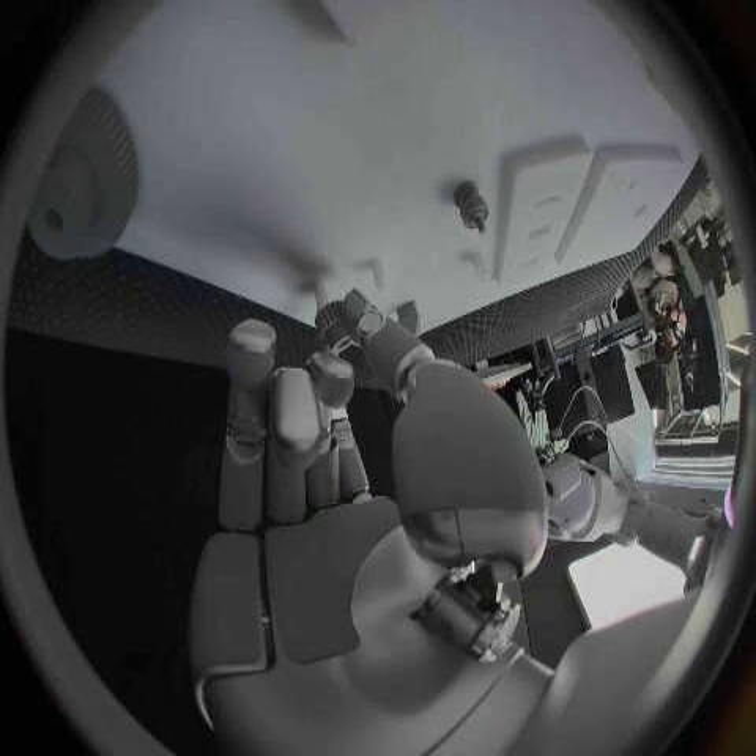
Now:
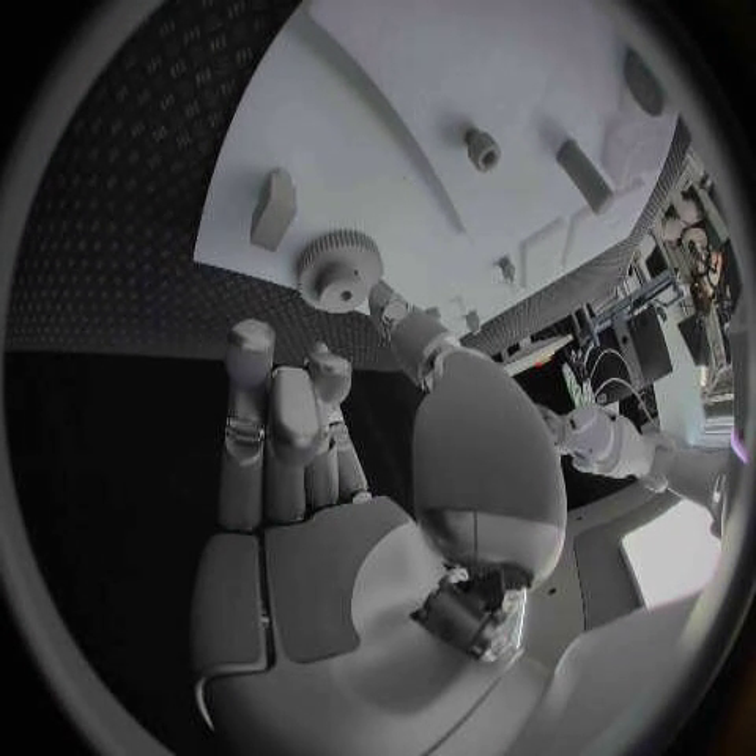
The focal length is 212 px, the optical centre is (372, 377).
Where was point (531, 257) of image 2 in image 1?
[520, 203]
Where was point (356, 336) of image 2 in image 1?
[202, 316]
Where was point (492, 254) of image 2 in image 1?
[438, 161]
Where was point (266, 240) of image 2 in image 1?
moved
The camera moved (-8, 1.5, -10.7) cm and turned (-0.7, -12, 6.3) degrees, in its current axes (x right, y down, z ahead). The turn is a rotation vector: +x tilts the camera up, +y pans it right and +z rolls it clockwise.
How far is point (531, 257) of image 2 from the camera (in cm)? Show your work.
Same point in image 1: (520, 203)
Lens distortion: too large to triangulate
Depth by eye ~ 17.2 cm
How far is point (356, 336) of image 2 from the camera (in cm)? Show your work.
Same point in image 1: (202, 316)
Lens distortion: too large to triangulate
Depth by eye ~ 25.3 cm
